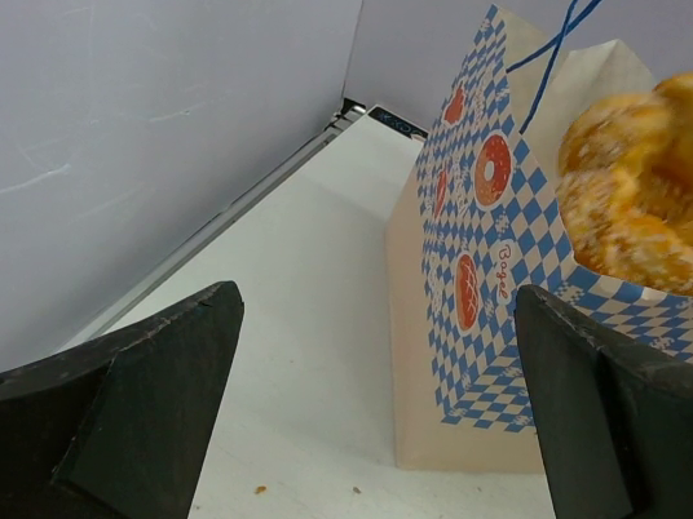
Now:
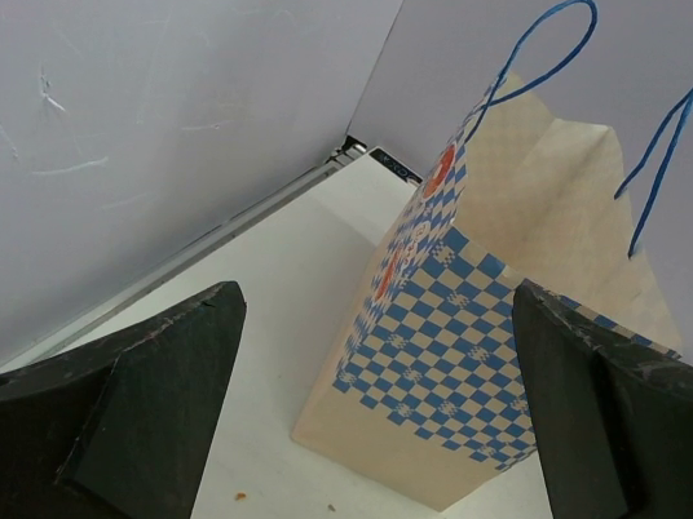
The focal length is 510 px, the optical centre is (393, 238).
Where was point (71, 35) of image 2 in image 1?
out of view
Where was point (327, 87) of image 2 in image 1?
[309, 50]
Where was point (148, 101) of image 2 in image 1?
[97, 98]
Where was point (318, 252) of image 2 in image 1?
[323, 226]
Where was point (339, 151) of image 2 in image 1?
[338, 116]
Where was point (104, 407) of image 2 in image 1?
on the gripper
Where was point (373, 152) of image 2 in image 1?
[372, 112]
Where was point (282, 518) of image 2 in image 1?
[306, 506]
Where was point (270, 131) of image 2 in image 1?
[253, 107]
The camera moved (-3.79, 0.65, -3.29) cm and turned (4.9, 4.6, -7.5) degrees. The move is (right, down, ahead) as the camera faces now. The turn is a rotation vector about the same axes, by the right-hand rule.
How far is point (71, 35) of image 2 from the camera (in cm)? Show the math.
Match in image 1: out of view, so can't triangulate
Depth ≈ 28.2 cm
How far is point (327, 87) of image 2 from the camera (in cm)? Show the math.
Match in image 1: (309, 50)
Lens distortion: small
With the camera's turn undone = (309, 50) rotated by (-4.9, -4.6, 7.5) degrees = (292, 84)
Disparity in x = 292 - 327 = -35 px
Pixels from centre = 292 - 393 = -101 px
Depth = (focal length * move right - pixels from centre * move ahead) / disparity = (510 * (-3.79) - (-101) * (-3.29)) / (-35) = (-1932.9 - 332.29) / (-35) = -2265.19 / (-35) = 64.7 cm
